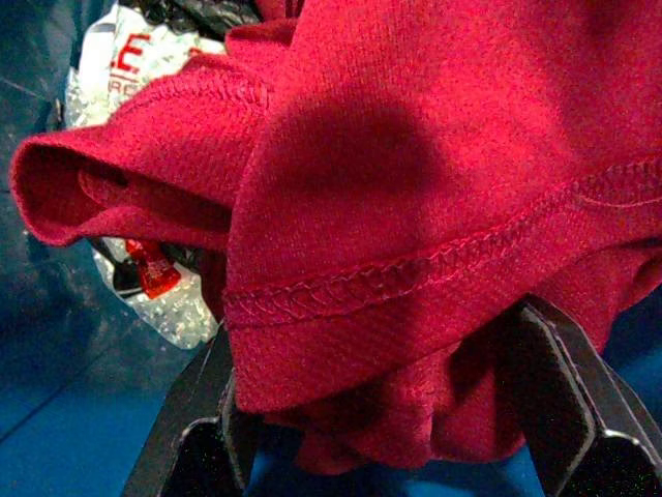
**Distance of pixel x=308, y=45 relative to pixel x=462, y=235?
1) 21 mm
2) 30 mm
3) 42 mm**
3) 42 mm

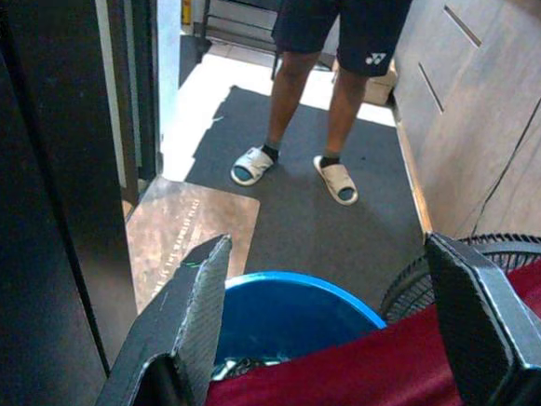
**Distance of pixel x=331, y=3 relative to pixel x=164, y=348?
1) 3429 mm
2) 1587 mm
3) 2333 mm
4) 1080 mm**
4) 1080 mm

